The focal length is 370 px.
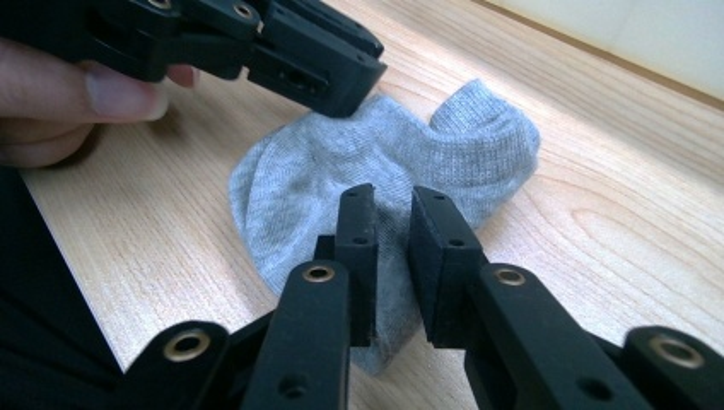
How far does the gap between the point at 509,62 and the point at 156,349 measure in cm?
17.7

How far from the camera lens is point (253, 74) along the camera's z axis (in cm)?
11.1

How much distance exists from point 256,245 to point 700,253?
137mm

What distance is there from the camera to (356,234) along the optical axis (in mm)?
75

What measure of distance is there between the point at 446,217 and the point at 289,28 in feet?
0.23

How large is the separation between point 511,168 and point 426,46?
0.358 ft

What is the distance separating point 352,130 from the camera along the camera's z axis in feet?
0.35

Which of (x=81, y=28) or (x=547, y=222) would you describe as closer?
(x=81, y=28)

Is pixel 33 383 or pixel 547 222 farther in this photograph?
pixel 33 383

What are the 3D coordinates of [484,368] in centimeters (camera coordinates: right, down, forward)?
(2.2, 2.9, 6.5)

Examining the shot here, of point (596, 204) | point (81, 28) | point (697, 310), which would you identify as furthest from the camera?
point (596, 204)

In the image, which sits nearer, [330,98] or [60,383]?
[330,98]

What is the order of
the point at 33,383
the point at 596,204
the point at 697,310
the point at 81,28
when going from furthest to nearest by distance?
the point at 33,383, the point at 596,204, the point at 697,310, the point at 81,28

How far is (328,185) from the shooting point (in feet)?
0.35

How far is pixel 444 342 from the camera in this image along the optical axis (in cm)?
7.6

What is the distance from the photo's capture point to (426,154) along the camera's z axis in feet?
0.32

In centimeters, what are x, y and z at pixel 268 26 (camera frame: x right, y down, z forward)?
(-2.6, -5.0, 10.3)

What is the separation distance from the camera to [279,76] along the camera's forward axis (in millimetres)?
112

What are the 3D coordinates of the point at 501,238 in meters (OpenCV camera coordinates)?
(0.047, 0.011, 0.124)

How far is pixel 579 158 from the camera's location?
0.459 feet

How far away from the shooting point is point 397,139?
10.2 cm

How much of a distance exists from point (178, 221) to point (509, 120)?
11.5 cm

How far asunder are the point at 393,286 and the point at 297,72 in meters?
0.07
